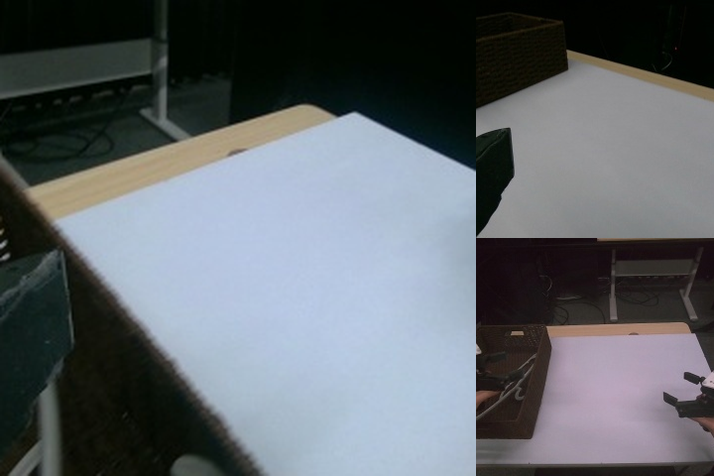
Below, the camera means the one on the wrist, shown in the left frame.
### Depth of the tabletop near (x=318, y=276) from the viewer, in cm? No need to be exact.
Roughly 43 cm from the viewpoint.

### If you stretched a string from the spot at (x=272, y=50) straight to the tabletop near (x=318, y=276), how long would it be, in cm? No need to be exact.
Somewhere around 137 cm.

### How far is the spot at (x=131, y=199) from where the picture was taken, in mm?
Estimated at 486 mm.

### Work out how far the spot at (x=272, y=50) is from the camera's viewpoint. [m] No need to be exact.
Around 1.58 m.

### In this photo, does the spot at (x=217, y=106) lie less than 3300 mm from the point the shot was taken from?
Yes

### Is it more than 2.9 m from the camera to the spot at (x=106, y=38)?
No

